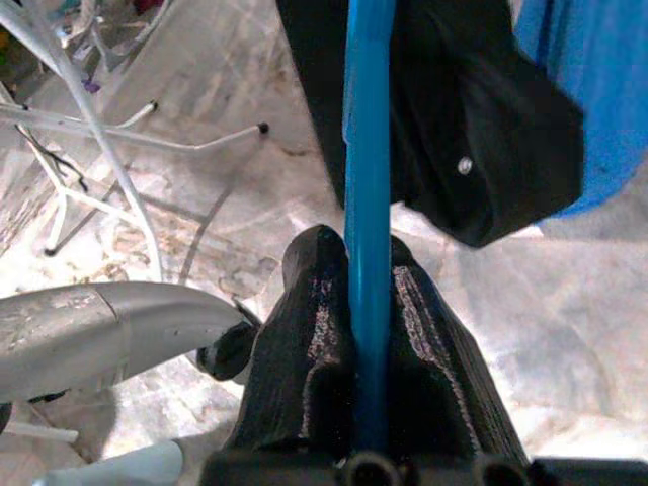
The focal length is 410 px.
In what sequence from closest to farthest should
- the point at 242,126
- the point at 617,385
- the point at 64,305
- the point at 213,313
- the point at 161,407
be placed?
the point at 64,305 < the point at 213,313 < the point at 617,385 < the point at 161,407 < the point at 242,126

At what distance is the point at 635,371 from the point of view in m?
0.674

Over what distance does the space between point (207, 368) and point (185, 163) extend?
2.811 feet

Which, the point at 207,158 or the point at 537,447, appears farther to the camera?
the point at 207,158

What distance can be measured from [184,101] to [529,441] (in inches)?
51.09

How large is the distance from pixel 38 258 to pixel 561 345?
4.795 feet

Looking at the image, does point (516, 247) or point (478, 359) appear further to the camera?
point (516, 247)

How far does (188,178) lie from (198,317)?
82.7cm

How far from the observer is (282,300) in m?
0.071

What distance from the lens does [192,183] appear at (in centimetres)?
119.6

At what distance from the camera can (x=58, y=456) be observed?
1015mm

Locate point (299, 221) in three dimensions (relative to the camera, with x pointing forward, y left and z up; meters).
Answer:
(0.996, 0.056, 0.046)

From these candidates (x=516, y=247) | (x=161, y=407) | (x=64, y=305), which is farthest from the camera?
(x=161, y=407)

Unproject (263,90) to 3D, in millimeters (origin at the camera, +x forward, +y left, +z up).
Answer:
(1232, 175, 448)

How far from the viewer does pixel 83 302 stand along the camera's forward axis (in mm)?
363

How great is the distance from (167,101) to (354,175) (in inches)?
57.90

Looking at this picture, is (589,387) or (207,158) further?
(207,158)

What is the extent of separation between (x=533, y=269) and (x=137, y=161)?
1.171 m

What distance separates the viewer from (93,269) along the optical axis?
3.975 ft

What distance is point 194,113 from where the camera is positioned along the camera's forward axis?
1299mm

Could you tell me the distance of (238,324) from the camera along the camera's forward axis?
0.530 metres

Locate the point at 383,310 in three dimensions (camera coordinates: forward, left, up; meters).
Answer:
(0.065, -0.010, -0.011)

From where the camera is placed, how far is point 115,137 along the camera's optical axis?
93.1 centimetres
